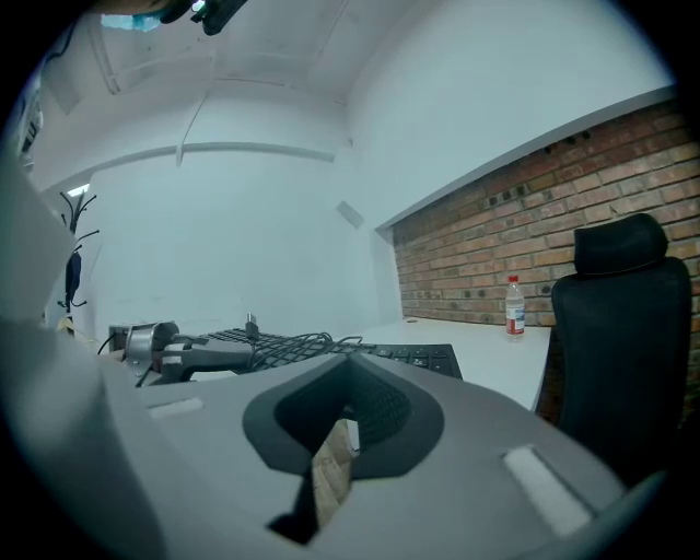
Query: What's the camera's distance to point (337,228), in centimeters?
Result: 130.5 centimeters
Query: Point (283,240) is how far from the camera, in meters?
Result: 1.118 meters
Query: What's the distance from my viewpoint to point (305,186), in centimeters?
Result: 123.8 centimeters
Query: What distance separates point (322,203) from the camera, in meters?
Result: 1.279 meters
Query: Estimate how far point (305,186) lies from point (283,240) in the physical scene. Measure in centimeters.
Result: 50.6 centimeters
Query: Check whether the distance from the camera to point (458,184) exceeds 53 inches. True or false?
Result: False
